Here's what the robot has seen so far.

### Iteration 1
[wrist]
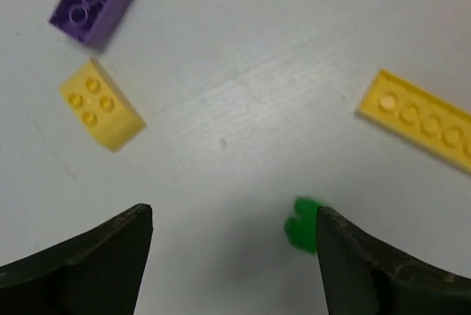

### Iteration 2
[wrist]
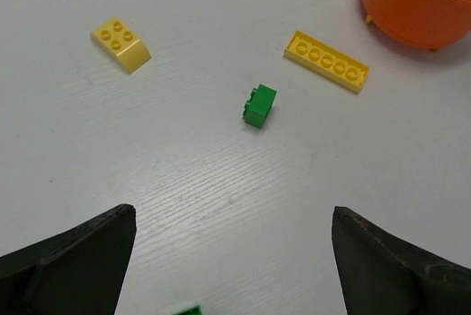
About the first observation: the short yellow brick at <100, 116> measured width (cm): 3.4
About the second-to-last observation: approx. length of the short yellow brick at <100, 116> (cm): 5.8
